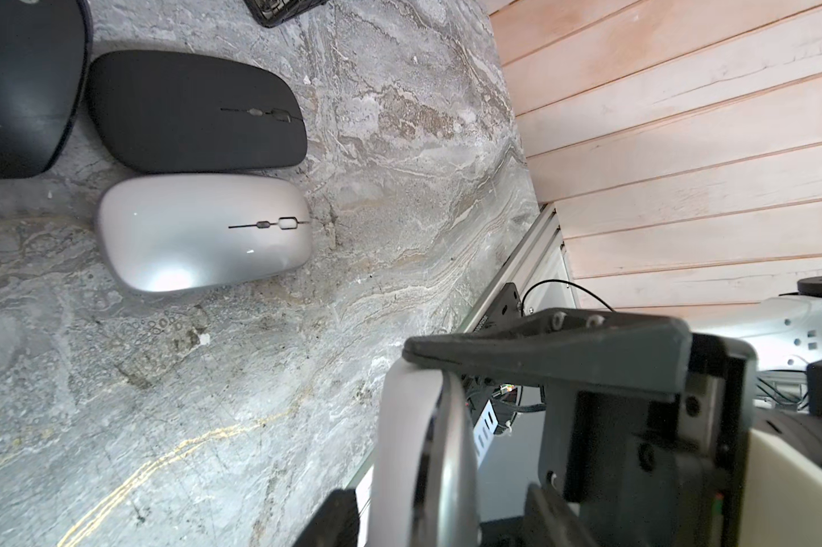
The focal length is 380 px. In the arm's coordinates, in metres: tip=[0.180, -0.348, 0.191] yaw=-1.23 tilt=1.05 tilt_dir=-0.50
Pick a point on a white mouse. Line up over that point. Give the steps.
White mouse: pixel (191, 230)
Going straight down, the gripper lands at: (175, 416)
Error right in the image ≈ -0.009 m (measured in the arm's xy plane; from this camera angle, the point appears right of the landing spot)
Error up in the image ≈ 0.089 m
Image right, in the arm's axes = (cos(yaw), sin(yaw)) = (cos(-1.23), sin(-1.23)) = (0.334, -0.942)
Image up, in the arm's axes = (-sin(yaw), cos(yaw)) = (0.942, 0.334)
Move = error right × image right + error up × image up = -0.009 × (0.334, -0.942) + 0.089 × (0.942, 0.334) = (0.081, 0.038) m
Target = tip + move = (0.180, -0.348) + (0.081, 0.038) = (0.261, -0.310) m
Length of the move = √(0.081² + 0.038²) = 0.089 m
Already lined up (within 0.02 m)? 0.089 ≥ 0.02, so no
